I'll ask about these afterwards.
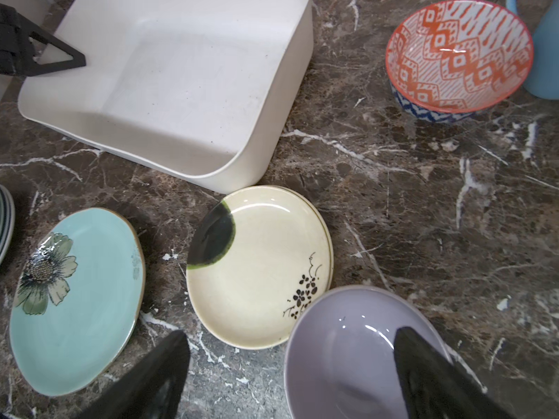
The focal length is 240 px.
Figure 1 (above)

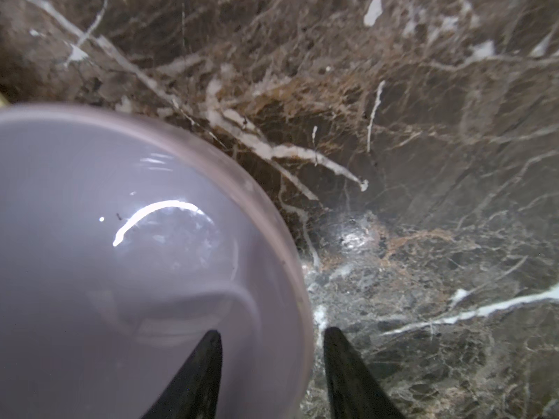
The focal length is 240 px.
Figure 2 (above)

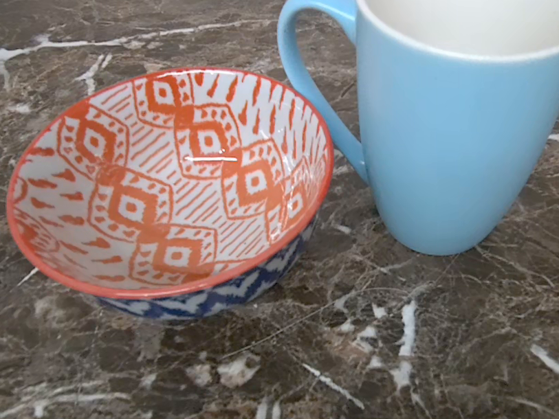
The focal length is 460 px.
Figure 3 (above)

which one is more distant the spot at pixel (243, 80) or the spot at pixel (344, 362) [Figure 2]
the spot at pixel (243, 80)
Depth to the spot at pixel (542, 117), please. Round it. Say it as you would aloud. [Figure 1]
twenty-two centimetres
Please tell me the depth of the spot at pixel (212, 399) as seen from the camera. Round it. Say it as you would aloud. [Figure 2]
eight centimetres
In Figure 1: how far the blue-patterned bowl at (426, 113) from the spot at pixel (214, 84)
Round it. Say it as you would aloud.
twenty-eight centimetres
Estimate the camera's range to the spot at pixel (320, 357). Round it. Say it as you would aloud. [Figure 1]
twenty-one centimetres
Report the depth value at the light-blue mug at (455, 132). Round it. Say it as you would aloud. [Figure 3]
fifteen centimetres
